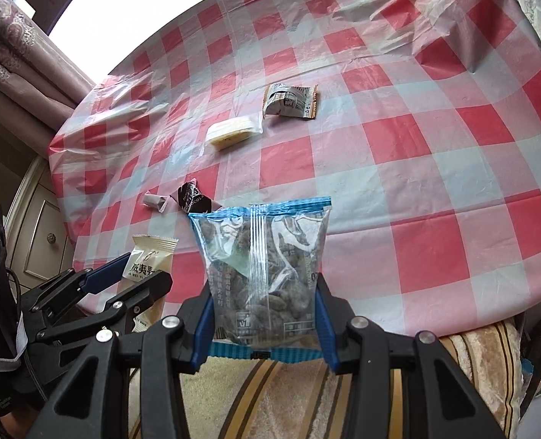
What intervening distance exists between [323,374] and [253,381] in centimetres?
4.3

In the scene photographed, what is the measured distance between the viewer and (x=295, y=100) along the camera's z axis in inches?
9.54

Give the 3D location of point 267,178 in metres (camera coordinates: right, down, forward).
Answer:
(-0.003, -0.041, 0.232)

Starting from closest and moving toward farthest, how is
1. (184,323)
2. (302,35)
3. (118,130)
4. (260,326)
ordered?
(184,323), (260,326), (302,35), (118,130)

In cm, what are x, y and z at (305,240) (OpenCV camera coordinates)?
(1.7, 1.0, 11.1)

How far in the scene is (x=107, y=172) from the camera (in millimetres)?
426

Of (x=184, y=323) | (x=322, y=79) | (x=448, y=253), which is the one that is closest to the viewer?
(x=184, y=323)

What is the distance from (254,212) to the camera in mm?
119

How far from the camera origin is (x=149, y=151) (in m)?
0.391

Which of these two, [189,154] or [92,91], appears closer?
[189,154]

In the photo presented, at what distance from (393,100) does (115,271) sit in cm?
32.1

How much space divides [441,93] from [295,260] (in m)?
0.254

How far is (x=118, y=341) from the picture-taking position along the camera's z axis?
0.067 m

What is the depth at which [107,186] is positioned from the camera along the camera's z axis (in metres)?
0.429

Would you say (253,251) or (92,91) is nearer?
(253,251)

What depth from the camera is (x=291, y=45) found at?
31.7 cm

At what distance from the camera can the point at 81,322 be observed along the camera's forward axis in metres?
0.092

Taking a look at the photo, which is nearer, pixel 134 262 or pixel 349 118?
pixel 134 262

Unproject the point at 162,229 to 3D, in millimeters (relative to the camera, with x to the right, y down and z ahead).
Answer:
(-136, 13, 273)

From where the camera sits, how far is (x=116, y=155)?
0.433 metres

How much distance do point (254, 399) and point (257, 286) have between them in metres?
0.074

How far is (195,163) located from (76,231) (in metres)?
0.359
